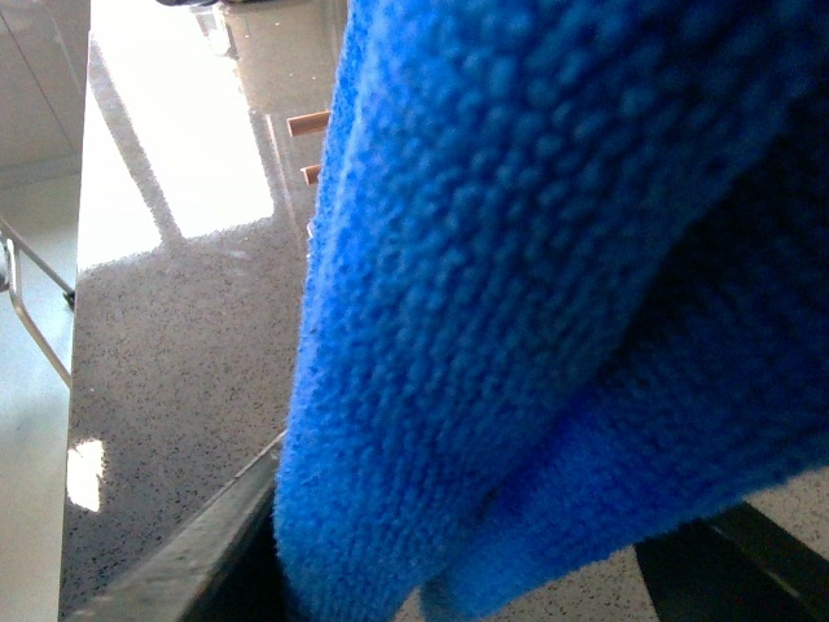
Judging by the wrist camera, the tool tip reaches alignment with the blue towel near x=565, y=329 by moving up.
